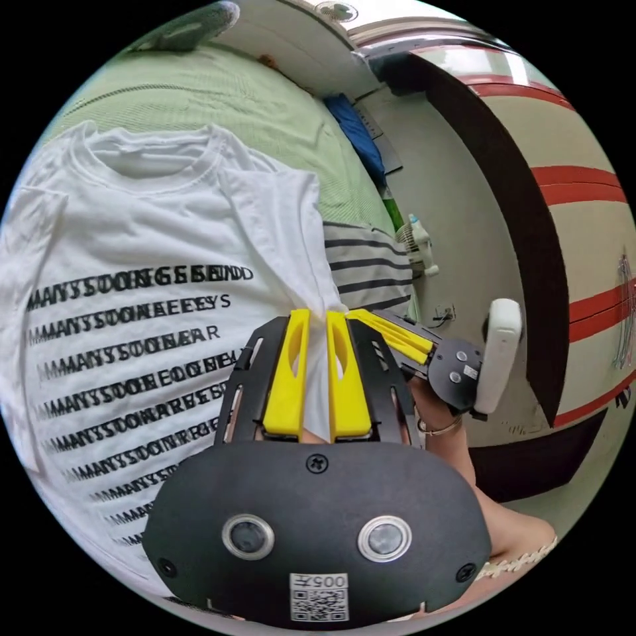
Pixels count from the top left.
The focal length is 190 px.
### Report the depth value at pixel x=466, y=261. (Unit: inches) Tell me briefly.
The range from the camera to pixel x=466, y=261 is 40.9 in.

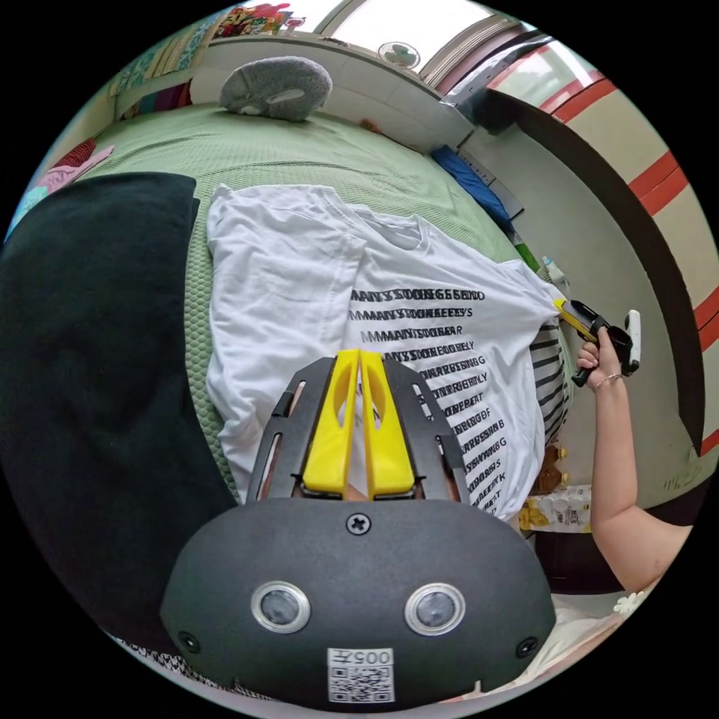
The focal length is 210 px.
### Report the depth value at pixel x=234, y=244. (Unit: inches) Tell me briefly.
The range from the camera to pixel x=234, y=244 is 8.1 in.

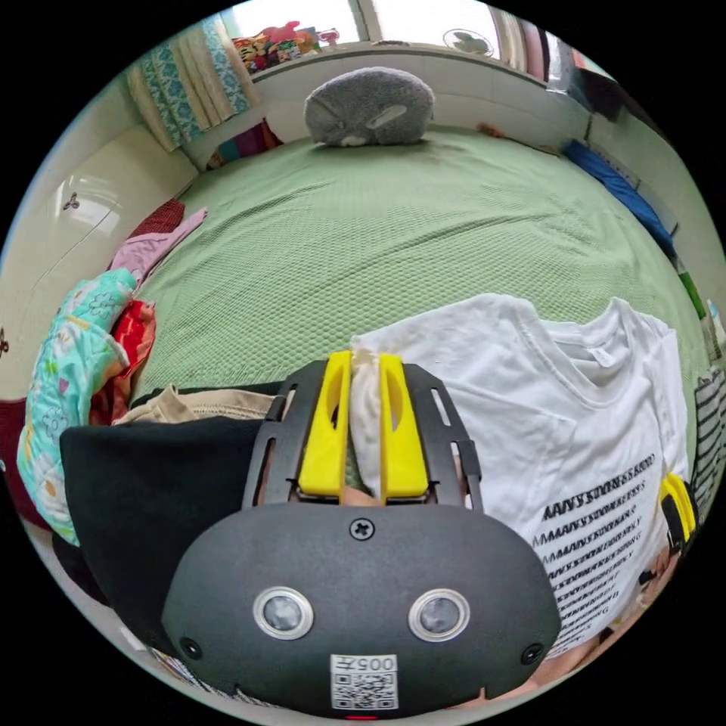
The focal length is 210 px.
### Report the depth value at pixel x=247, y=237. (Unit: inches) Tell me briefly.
The range from the camera to pixel x=247, y=237 is 16.0 in.

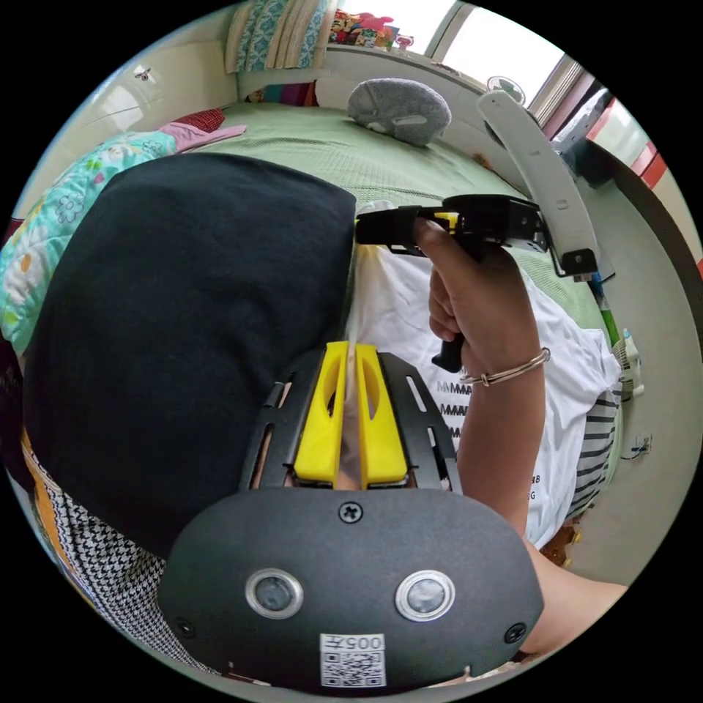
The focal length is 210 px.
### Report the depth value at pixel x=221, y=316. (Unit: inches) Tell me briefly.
The range from the camera to pixel x=221, y=316 is 5.8 in.

